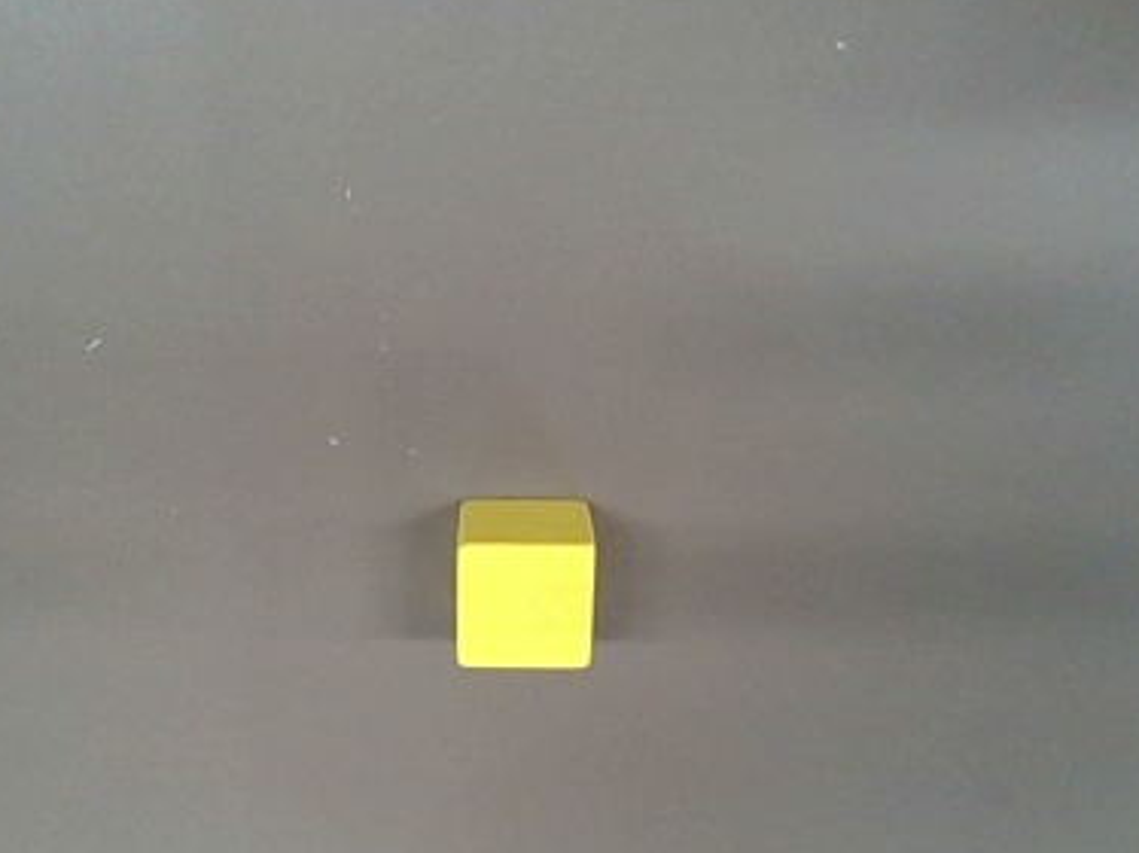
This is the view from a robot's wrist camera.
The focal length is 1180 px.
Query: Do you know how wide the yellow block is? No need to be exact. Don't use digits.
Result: Two inches
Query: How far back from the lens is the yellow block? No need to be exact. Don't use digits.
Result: Sixteen inches
